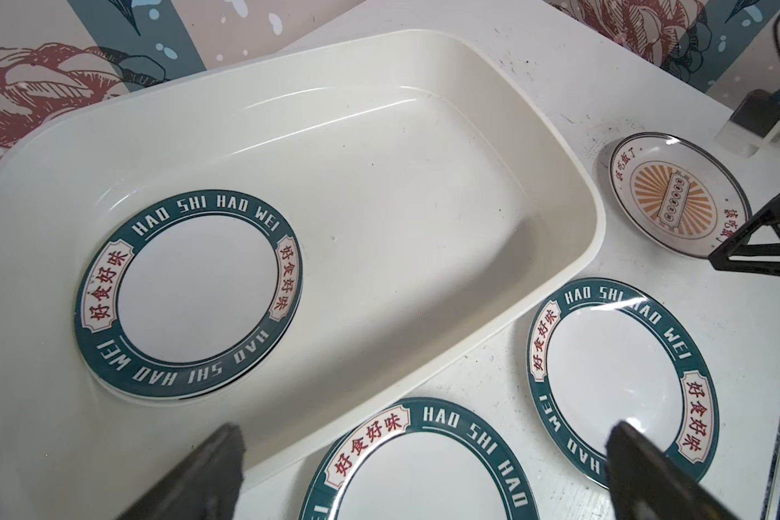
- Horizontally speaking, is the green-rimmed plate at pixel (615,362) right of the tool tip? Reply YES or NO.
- YES
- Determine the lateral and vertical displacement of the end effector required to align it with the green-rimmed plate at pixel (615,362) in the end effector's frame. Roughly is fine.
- 19 cm right, 19 cm down
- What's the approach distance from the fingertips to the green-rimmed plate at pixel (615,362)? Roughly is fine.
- 21 cm
